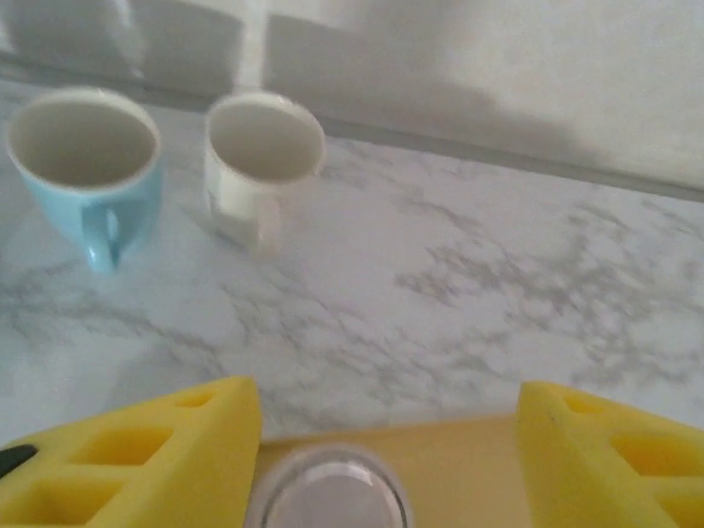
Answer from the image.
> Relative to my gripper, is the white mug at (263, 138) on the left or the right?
left
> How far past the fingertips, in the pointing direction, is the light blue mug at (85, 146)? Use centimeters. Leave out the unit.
24.5
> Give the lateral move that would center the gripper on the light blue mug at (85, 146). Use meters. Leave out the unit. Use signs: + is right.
-0.211
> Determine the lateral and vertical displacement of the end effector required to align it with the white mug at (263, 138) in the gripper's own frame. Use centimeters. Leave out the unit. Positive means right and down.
-9.8, 2.5
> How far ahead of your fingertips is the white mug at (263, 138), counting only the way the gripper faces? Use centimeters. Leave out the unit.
28.5
